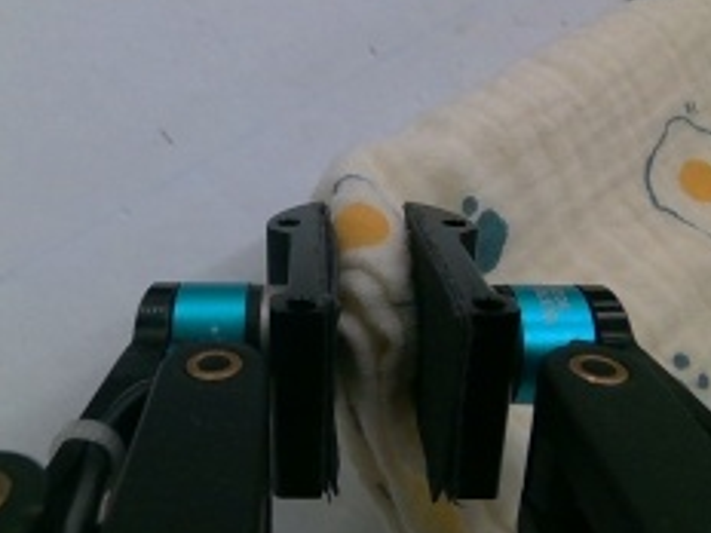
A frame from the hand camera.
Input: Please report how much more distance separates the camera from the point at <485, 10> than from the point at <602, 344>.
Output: approximately 124mm
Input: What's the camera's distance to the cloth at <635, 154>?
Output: approximately 139mm
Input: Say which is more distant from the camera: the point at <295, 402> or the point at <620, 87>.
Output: the point at <620, 87>
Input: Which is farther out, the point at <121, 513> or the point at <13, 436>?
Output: the point at <13, 436>
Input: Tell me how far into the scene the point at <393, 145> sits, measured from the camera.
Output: approximately 131mm
